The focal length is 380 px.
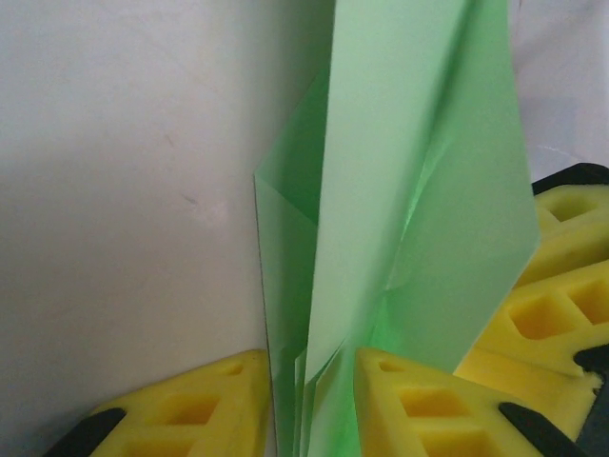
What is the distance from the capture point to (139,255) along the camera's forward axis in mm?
65

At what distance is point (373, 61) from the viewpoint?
0.223 ft

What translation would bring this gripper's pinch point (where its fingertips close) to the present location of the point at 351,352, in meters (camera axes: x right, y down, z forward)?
(0.010, -0.003, 0.003)

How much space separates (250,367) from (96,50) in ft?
0.21

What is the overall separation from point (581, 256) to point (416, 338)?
5.1cm

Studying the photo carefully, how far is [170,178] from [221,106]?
0.052 ft

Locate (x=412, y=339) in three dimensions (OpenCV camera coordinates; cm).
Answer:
(2.7, 2.8, 9.5)

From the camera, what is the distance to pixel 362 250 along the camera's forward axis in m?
0.09

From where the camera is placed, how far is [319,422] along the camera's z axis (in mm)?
95

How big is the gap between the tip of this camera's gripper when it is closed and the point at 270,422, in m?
0.02

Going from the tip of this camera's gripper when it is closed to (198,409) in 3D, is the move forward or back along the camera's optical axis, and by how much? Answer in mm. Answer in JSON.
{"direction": "back", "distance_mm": 22}

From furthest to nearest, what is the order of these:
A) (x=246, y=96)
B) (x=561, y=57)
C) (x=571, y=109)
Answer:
(x=571, y=109) → (x=561, y=57) → (x=246, y=96)

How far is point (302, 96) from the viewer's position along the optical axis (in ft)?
0.26

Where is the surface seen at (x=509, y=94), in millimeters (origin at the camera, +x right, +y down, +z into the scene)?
(44, -29, 80)

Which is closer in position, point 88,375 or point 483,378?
point 88,375

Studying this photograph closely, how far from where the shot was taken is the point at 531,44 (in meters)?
0.14

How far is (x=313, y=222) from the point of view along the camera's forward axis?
0.08m

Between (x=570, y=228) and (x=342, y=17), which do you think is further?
(x=570, y=228)

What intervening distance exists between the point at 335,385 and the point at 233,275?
4.0cm

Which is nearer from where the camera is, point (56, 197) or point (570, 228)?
point (56, 197)

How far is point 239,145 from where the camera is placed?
72mm

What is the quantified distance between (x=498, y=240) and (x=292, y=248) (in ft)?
0.15

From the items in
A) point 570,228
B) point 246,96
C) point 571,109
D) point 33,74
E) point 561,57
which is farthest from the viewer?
point 571,109

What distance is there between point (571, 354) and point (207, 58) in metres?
0.09

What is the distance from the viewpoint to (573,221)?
10.0 cm

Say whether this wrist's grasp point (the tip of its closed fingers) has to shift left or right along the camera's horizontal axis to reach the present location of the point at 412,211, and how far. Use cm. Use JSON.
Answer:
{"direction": "right", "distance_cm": 2.6}

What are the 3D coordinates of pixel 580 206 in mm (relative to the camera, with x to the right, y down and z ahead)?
(78, -6, 104)
